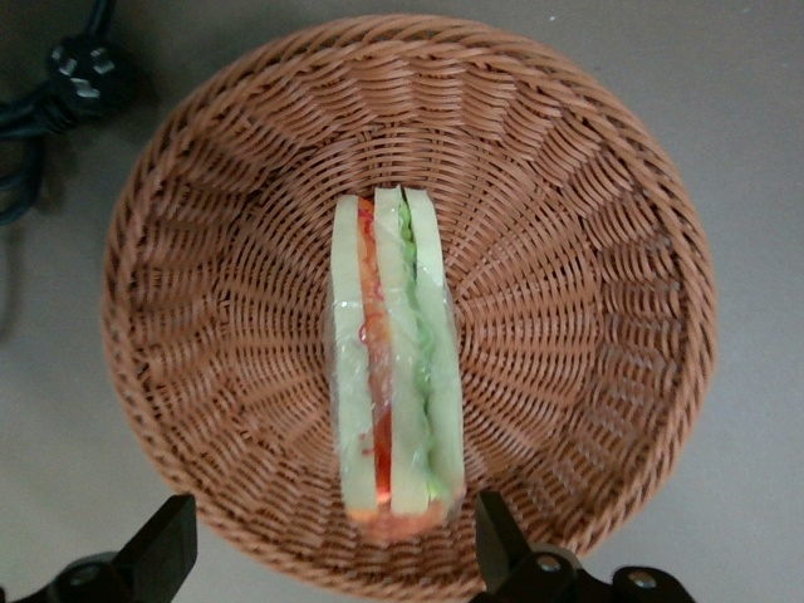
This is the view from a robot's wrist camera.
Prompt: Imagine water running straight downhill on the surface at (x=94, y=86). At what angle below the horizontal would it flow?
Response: 39 deg

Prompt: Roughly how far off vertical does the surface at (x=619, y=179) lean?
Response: 40 deg

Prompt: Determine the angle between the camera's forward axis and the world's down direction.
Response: 14 deg

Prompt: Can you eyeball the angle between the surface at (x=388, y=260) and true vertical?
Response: 59 deg

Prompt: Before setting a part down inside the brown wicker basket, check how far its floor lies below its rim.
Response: 1.8 inches

